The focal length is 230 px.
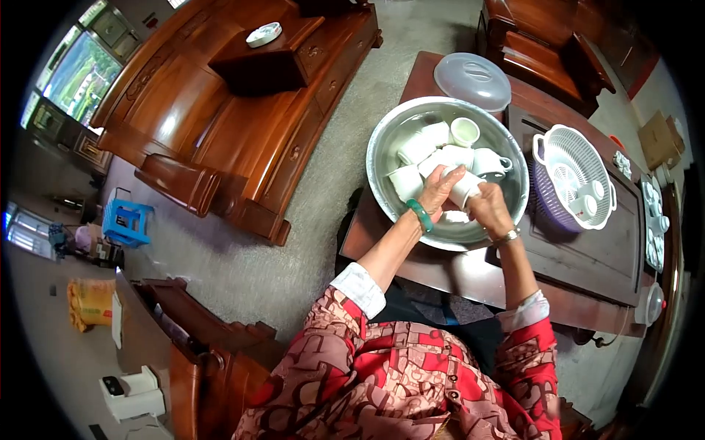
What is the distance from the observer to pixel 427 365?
230 mm

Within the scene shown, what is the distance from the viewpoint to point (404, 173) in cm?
46.5

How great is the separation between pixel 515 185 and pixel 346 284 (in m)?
0.405

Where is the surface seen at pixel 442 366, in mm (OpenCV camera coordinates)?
(113, 188, 228)

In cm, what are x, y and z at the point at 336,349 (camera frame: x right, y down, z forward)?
(-2.0, 14.8, 22.7)

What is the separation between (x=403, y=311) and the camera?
49.9 cm

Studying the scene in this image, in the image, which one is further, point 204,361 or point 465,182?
point 204,361

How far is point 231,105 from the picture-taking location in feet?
3.113

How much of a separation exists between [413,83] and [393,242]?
52.2cm

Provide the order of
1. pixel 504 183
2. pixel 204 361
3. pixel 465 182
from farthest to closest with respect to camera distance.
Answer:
pixel 204 361 > pixel 504 183 > pixel 465 182

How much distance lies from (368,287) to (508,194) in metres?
0.359

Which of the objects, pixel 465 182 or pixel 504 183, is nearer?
pixel 465 182

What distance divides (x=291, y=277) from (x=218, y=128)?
34.43 inches

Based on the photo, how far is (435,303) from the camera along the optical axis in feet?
2.774

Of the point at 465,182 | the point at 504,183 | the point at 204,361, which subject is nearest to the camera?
the point at 465,182

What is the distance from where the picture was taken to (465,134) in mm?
446

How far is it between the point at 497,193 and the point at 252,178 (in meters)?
0.814

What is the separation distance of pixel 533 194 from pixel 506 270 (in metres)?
0.294

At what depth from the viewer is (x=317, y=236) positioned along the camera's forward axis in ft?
3.551

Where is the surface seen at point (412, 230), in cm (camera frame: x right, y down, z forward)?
(9.4, 1.7, 35.2)

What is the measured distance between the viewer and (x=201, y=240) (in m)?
1.186

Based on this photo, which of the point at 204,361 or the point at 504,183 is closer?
the point at 504,183

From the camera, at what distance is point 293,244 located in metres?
1.097
